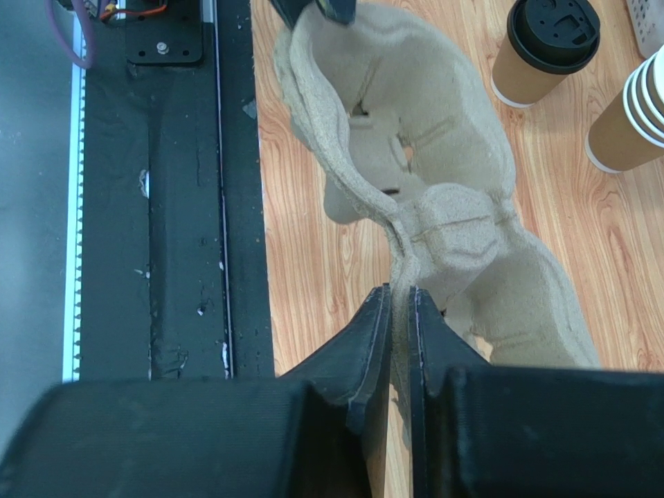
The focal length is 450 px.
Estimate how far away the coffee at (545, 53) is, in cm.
41.3
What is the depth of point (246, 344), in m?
0.398
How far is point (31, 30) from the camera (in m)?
0.425
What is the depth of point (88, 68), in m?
0.424
